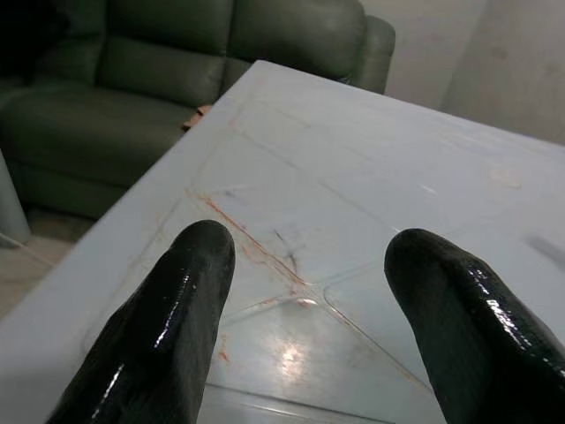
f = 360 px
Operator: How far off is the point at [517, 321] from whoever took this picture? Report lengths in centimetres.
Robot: 6.3 cm.
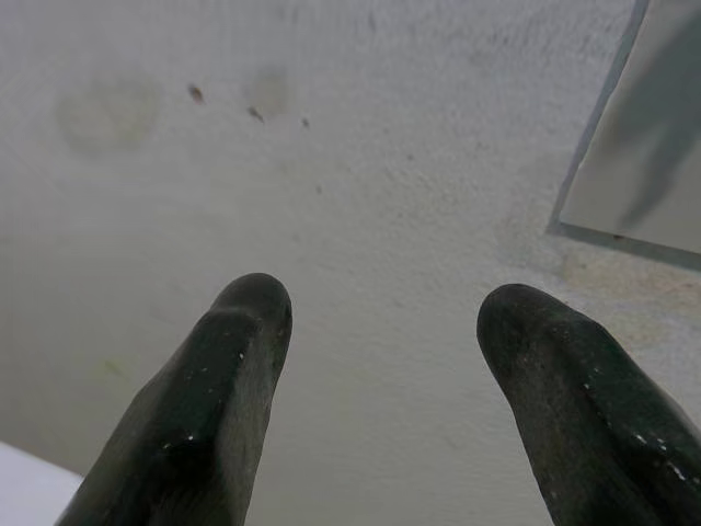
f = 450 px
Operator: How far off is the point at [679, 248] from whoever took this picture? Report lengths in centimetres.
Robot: 19.2 cm.
